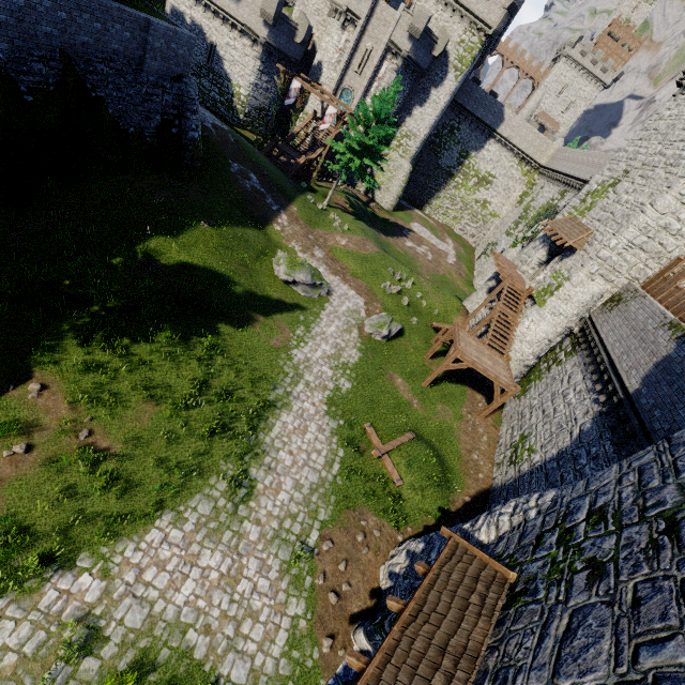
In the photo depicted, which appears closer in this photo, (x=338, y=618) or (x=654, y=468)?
(x=654, y=468)

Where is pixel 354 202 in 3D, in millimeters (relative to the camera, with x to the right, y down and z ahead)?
(1344, -15255, 37406)

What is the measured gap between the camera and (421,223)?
152 feet

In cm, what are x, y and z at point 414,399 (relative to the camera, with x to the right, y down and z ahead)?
(403, 319, 1909)

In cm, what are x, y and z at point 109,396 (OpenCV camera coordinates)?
(-744, 173, 1095)

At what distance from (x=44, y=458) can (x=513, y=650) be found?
36.7 feet

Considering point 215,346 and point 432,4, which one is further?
point 432,4

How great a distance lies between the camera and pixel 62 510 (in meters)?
8.49

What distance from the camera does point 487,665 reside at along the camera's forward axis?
5195mm

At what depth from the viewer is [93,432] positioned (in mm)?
10008

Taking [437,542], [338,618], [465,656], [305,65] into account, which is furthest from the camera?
[305,65]

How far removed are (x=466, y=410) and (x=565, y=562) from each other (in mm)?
14784

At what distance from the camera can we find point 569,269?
2094cm

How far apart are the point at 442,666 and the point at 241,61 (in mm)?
46438

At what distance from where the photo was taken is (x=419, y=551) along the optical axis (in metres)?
11.0

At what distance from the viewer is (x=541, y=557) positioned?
669cm

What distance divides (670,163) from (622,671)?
24342 millimetres

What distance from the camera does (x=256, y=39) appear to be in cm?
3338

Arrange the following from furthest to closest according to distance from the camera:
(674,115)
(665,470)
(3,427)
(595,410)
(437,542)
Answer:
(674,115), (595,410), (437,542), (3,427), (665,470)

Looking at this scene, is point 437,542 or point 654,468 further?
point 437,542

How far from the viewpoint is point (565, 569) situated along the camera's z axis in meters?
5.81

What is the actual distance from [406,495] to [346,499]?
2914 millimetres

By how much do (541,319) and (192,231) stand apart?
68.4ft
